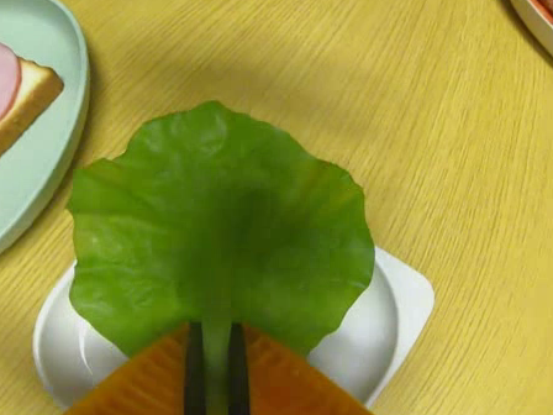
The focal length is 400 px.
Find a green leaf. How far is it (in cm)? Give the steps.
Pixel: (219, 219)
Edge pixels: (74, 230), (367, 226)
Span in the image = sqrt((367 - 74)**2 + (230 - 226)**2) = 293 px
Actual span ~ 10.5 cm
Distance from the camera = focal length * actual span / span in the image = 400 * 10.5 / 293 = 14.3 cm
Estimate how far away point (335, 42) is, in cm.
23.6
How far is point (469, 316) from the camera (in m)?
0.160
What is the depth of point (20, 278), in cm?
16.9
